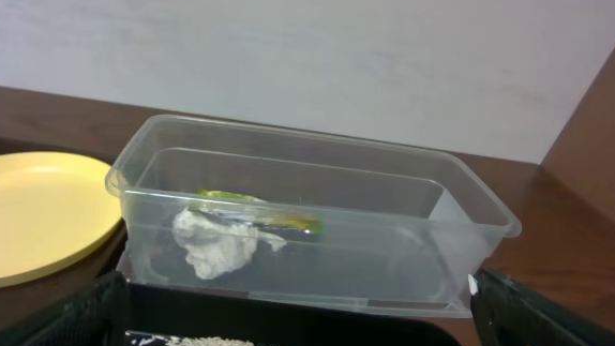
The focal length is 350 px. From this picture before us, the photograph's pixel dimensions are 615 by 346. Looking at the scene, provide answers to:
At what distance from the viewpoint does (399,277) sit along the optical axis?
294 millimetres

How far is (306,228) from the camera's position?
0.837ft

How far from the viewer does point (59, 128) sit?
1.558ft

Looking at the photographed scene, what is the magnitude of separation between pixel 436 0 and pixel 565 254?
0.400m

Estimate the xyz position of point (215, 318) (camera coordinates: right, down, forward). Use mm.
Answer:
(-66, 106, 248)

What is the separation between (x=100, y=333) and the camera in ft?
0.267

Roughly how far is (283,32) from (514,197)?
0.447 m

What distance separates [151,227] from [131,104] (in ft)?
1.368

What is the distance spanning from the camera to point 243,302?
0.245 m

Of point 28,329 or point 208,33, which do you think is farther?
point 208,33

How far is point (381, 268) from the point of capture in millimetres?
286

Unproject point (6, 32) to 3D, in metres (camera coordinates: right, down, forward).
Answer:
(-0.464, -0.217, 0.513)

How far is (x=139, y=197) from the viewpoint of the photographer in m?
0.226

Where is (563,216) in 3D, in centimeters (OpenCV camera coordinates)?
(38.3, 6.6, 53.2)

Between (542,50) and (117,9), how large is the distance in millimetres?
686

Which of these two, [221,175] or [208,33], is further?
[208,33]

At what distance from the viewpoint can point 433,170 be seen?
38.2 cm

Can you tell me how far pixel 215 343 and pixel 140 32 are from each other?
48.3 cm

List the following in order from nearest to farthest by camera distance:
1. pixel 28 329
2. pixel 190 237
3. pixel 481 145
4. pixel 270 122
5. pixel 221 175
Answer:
pixel 28 329 → pixel 190 237 → pixel 221 175 → pixel 270 122 → pixel 481 145

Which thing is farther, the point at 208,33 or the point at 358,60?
the point at 358,60

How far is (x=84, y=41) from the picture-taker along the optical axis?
0.528m

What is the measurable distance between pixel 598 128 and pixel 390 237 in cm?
55.7

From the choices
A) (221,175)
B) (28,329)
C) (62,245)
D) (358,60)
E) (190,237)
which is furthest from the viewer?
(358,60)
